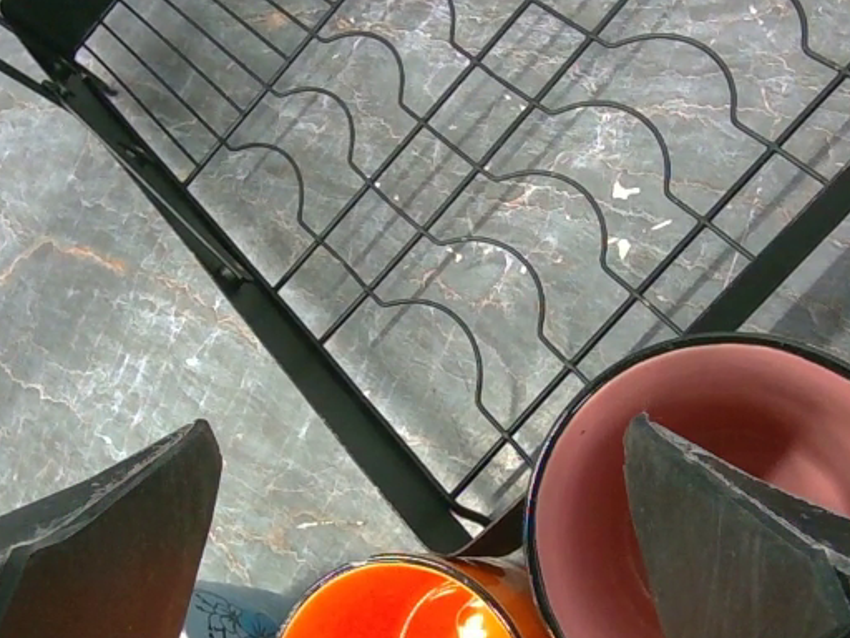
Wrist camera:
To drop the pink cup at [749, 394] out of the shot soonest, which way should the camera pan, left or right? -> left
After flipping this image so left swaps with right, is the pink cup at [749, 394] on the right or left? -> left
